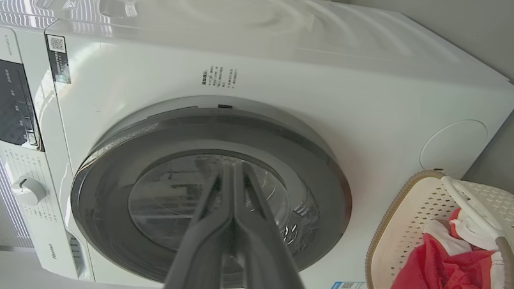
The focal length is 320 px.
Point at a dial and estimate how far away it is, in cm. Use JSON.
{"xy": [29, 189], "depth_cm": 54.6}
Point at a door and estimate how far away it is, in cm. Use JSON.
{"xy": [114, 179], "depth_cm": 47.9}
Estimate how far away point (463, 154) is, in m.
0.50
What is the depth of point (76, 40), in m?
0.39
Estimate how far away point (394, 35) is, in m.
0.57
